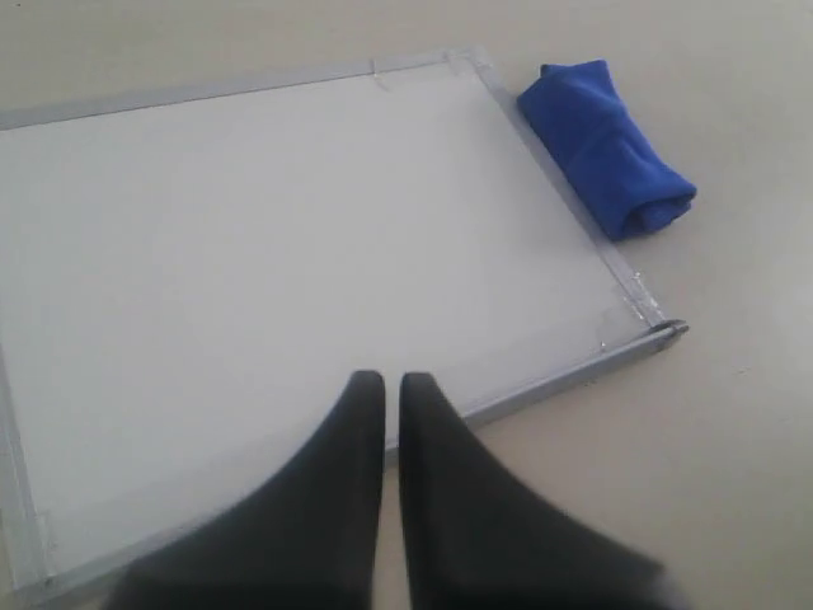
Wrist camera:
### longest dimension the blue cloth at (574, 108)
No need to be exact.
around 6 inches

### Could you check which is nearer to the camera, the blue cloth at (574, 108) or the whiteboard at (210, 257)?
the whiteboard

